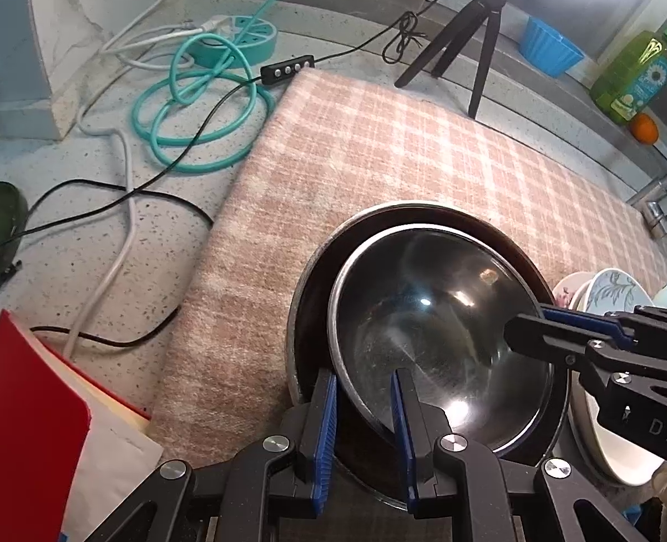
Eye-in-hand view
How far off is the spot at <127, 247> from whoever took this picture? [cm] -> 21.5 cm
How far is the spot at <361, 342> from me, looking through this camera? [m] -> 0.147 m
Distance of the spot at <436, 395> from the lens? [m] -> 0.151 m
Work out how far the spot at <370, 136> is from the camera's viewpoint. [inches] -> 11.2 in
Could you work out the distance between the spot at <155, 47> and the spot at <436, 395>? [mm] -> 509 mm
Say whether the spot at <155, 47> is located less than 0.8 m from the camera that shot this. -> yes
